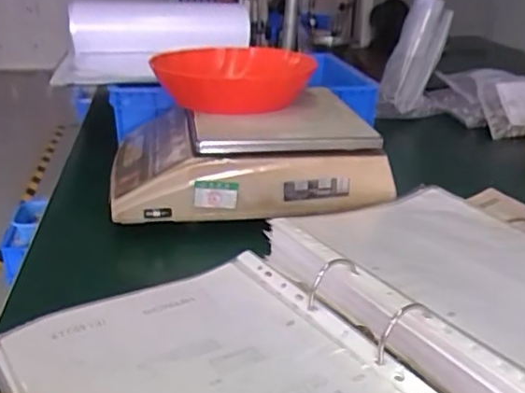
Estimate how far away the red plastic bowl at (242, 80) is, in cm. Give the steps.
Opposite edges: (150, 68), (316, 68)
Actual span ≈ 21.6 cm
Apparent span = 316 − 150 = 166 px
Focal length ≈ 580 px
Distance = focal length × actual span / apparent span = 580 × 21.6 / 166 = 75.5 cm
